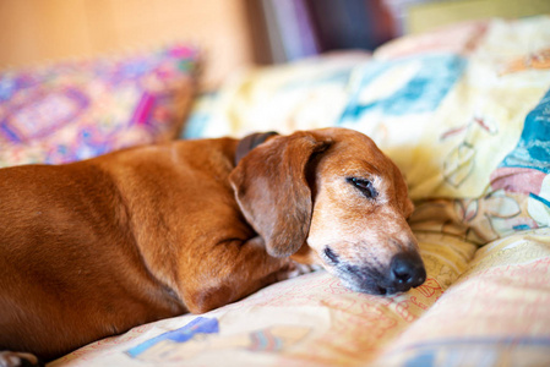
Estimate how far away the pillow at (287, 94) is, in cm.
82.1
